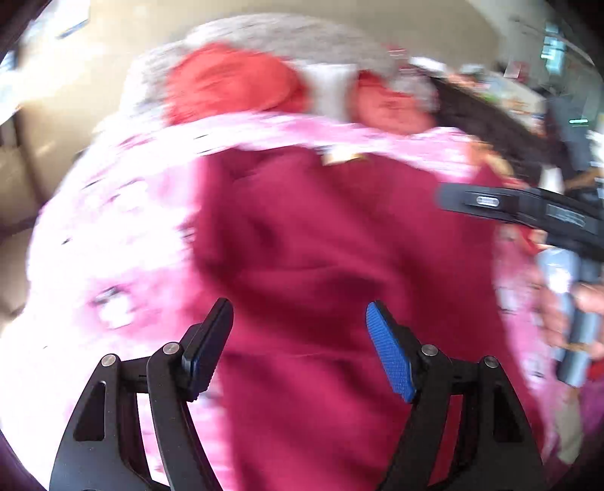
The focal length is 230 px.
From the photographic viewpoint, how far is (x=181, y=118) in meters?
0.510

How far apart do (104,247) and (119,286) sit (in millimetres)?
52

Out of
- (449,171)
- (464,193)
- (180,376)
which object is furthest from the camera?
(449,171)

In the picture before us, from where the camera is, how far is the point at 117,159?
32.2cm

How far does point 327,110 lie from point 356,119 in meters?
0.184

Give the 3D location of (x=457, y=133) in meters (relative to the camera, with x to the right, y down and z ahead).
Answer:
(0.450, -0.321, 0.487)

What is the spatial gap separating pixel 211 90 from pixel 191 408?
0.670 m

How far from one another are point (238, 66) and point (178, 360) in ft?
2.286

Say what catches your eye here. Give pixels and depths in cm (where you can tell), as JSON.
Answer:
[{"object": "maroon sweater", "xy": [340, 264]}, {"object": "pink blanket", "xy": [112, 235], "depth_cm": 18.9}]

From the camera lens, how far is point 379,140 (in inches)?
15.08

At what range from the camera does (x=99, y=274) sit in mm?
170

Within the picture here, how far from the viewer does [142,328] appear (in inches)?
6.20

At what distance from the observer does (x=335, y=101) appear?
0.651 m

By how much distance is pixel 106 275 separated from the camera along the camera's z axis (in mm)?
172

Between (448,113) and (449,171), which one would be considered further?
(448,113)

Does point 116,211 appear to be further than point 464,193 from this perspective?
Yes

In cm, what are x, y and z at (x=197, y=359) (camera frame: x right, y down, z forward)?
(-3.5, 4.0, 6.9)

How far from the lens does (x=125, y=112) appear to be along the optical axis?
55.9 centimetres
